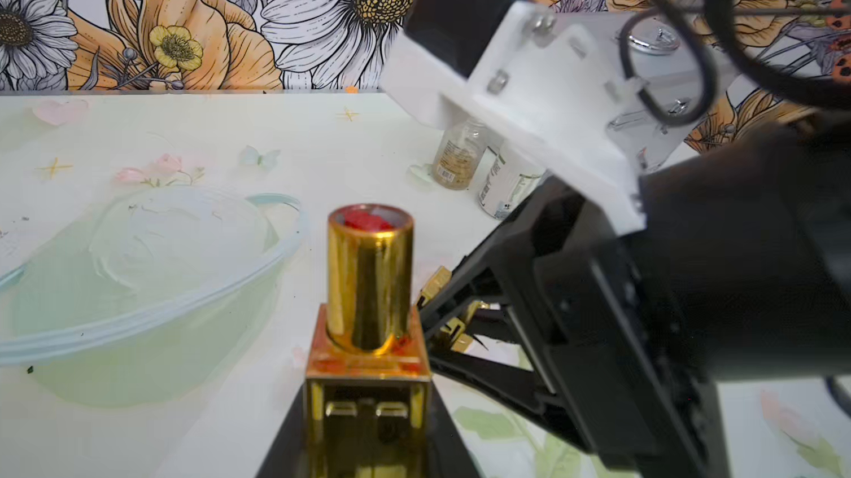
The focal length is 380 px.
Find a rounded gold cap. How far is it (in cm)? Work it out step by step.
Location: (371, 232)
Opposite edges: (328, 277), (410, 279)
Span in the image = √((410 − 328)² + (279 − 277)²) = 82 px
Real span ≈ 1.6 cm
Depth = focal length × real span ÷ span in the image = 380 × 1.6 ÷ 82 = 7.4 cm
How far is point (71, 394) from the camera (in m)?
0.25
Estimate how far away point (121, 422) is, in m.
0.24
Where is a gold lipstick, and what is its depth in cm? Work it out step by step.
Location: (367, 368)
Opposite edges: (306, 370), (429, 370)
Span in the image = 429 − 306 = 123 px
Real span ≈ 2.2 cm
Depth = focal length × real span ÷ span in the image = 380 × 2.2 ÷ 123 = 6.8 cm
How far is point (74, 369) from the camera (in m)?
0.26
